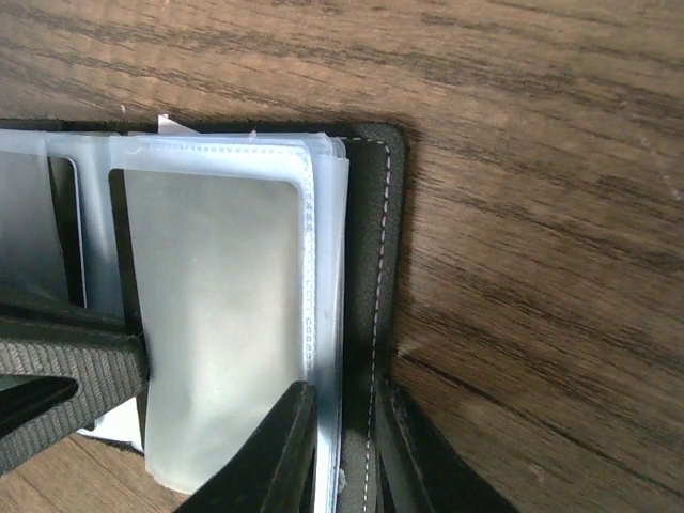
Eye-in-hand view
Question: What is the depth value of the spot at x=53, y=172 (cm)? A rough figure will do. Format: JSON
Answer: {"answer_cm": 12}

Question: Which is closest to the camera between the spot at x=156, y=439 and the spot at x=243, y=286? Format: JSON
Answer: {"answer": "spot at x=243, y=286"}

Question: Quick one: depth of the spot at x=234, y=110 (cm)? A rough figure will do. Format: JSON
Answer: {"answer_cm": 10}

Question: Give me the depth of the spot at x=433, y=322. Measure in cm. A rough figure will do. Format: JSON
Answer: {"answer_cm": 9}

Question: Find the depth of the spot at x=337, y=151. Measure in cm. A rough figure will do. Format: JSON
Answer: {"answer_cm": 8}

